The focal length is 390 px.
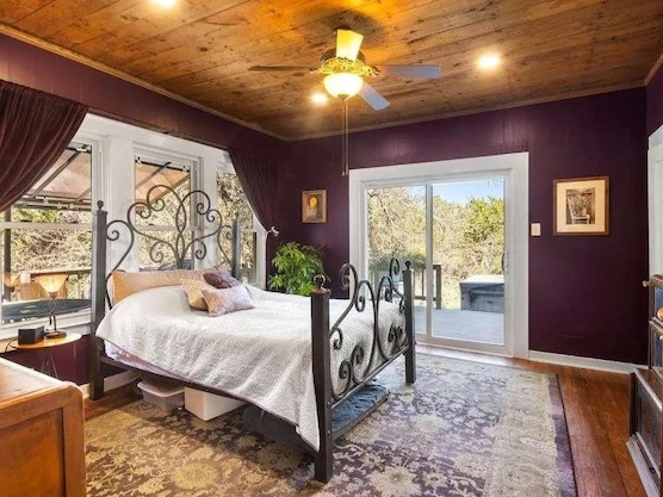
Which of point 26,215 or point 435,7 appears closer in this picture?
point 435,7

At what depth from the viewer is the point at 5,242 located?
9.05ft

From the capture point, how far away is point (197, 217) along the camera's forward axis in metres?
4.14

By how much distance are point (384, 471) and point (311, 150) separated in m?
4.16

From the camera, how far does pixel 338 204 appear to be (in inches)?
204

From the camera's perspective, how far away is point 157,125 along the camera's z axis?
3.64 metres

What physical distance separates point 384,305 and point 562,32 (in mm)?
2255

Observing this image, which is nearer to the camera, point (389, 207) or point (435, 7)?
point (435, 7)

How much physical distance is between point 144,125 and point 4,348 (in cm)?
205

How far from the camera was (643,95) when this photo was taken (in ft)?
11.6

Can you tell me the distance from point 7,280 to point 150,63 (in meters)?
1.92

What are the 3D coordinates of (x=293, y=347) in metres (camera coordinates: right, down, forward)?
(-0.20, 0.53, 2.10)

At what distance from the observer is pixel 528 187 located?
4037 mm

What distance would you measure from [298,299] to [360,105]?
2159 millimetres

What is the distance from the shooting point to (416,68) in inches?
95.0

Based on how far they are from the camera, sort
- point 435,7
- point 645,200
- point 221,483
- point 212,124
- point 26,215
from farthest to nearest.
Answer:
1. point 212,124
2. point 645,200
3. point 26,215
4. point 435,7
5. point 221,483

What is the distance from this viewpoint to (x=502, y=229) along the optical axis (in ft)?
14.0

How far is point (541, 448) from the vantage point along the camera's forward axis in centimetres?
230

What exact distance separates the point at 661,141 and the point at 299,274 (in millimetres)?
3617

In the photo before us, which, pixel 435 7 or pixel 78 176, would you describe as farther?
pixel 78 176

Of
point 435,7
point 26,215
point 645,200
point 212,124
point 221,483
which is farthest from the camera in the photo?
point 212,124

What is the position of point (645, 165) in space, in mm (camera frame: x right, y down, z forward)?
(2800, -743, 3512)

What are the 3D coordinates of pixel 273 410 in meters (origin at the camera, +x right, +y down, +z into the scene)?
(-0.30, 0.84, 2.03)
